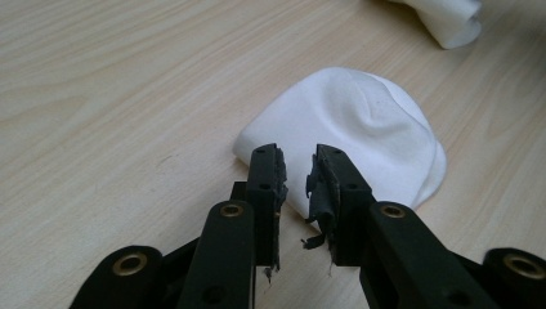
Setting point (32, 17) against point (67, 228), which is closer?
point (67, 228)

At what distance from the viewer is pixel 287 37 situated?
19.1cm

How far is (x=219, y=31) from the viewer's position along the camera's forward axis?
0.187 metres

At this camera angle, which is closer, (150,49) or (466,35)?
(150,49)

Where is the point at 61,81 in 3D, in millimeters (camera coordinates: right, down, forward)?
(-118, -41, 154)

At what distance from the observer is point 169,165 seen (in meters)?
0.138

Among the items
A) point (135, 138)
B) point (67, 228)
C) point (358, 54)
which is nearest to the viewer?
point (67, 228)

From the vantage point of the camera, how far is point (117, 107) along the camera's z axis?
0.493 feet

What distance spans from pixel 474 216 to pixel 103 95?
209mm

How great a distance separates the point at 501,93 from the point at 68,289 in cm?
26.9

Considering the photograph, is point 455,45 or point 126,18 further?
point 455,45

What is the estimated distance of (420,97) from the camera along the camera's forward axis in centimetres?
18.0

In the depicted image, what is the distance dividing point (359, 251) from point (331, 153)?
0.110 ft

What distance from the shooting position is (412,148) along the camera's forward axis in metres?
0.138

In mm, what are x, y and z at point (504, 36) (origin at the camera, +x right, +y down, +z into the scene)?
(185, -95, 222)

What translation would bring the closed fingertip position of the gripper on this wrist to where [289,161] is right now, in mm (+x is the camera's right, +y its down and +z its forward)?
(-3, -5, 6)

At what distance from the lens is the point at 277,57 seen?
0.596ft

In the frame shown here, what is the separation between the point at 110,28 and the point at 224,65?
7.8 cm

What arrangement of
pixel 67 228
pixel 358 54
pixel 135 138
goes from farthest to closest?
pixel 358 54, pixel 135 138, pixel 67 228

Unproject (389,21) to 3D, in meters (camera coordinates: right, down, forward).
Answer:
(0.090, -0.103, 0.214)

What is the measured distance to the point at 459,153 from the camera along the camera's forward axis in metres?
0.163

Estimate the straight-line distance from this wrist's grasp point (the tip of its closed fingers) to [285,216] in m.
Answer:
0.029

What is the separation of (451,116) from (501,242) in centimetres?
7.7

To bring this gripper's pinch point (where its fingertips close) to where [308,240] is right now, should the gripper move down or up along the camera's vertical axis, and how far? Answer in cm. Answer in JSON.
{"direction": "down", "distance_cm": 3.1}

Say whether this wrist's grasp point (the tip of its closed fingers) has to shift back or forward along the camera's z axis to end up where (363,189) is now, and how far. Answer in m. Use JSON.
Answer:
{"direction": "back", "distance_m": 0.037}

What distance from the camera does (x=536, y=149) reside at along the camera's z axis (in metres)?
0.171

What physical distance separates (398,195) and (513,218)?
0.235 ft
